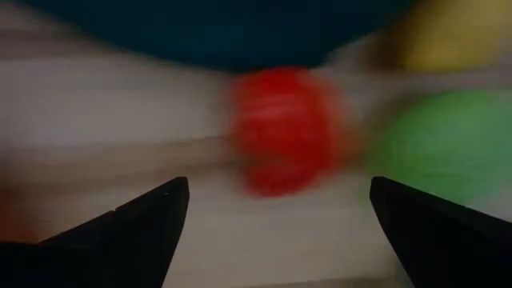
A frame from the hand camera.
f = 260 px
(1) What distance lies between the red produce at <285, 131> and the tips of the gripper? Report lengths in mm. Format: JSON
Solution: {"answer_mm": 25}
